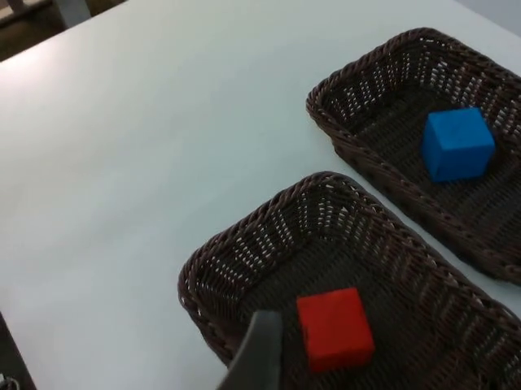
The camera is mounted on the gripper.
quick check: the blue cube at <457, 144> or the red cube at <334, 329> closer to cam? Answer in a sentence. Between the blue cube at <457, 144> and the red cube at <334, 329>, the one closer to the camera is the red cube.
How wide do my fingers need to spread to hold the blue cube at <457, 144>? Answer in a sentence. To grasp the blue cube at <457, 144>, the gripper must open about 7.4 centimeters.
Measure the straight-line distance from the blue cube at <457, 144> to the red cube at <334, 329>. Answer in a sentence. The segment joining the blue cube at <457, 144> and the red cube at <334, 329> has a length of 21.7 centimeters.
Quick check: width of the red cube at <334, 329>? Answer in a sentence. The span of the red cube at <334, 329> from edge to edge is 5.1 centimeters.
